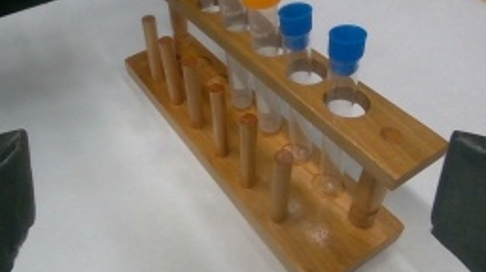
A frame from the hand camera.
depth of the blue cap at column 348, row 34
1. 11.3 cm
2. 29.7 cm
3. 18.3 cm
3
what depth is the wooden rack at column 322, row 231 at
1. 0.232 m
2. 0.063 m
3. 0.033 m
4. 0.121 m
1
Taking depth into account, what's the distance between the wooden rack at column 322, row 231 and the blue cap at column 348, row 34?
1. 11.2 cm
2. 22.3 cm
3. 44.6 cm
1
